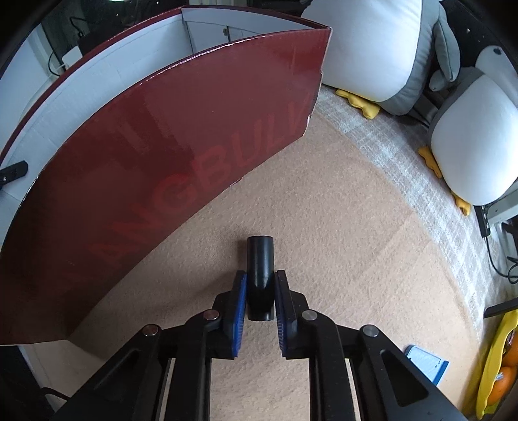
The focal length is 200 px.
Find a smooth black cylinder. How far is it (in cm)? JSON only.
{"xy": [260, 275], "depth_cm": 11.1}
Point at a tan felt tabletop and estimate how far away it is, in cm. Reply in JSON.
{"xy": [324, 243], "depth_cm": 13.5}
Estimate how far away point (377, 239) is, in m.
0.136
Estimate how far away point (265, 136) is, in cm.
12.1
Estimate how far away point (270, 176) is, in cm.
14.9
